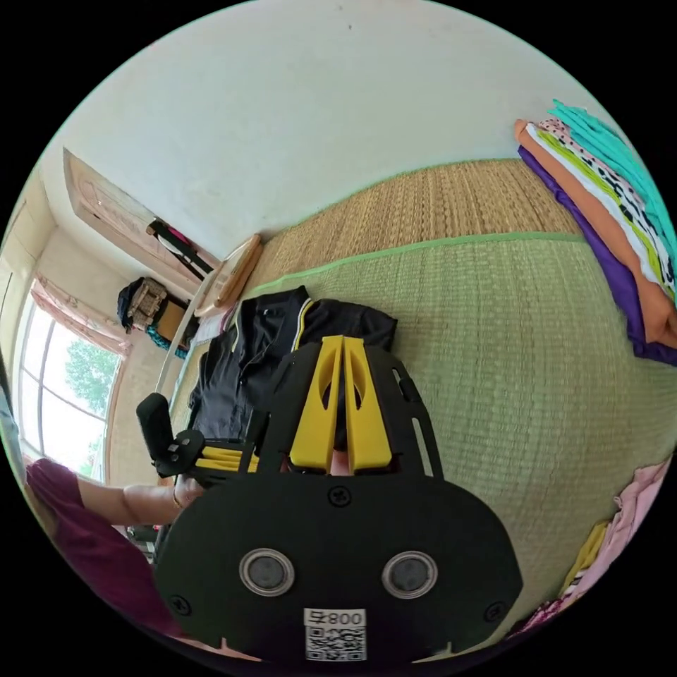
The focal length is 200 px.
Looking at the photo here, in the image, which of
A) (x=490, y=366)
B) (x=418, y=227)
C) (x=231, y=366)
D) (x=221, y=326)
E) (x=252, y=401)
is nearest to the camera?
(x=490, y=366)

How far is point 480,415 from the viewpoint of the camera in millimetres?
134

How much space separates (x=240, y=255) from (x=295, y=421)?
70.0cm

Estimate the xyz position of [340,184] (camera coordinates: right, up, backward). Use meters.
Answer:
(0.000, 0.395, -0.399)

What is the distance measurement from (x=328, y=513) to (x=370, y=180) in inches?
21.44

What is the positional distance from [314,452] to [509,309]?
204 mm

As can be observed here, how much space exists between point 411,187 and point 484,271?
0.830 ft

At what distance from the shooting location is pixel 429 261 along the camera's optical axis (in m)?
0.221

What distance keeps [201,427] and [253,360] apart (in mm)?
283

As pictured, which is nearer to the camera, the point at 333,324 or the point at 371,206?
the point at 333,324

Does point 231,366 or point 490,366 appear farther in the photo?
point 231,366

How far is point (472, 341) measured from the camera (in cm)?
16.1

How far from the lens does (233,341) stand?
454mm

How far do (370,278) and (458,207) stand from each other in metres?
0.178

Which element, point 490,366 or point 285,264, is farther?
point 285,264

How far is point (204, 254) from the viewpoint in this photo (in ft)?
2.703

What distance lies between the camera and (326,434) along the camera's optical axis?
6.7cm

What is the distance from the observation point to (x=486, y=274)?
0.173m

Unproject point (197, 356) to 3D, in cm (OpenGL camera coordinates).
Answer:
(-54.6, -4.8, -63.8)

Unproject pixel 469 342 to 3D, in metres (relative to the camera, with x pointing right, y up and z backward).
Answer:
(0.120, 0.001, -0.163)

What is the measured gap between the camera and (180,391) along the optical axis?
0.634 metres

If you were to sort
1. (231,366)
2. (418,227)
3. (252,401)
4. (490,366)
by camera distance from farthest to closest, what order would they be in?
(231,366) > (252,401) > (418,227) > (490,366)

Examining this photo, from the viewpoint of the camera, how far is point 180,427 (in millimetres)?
514
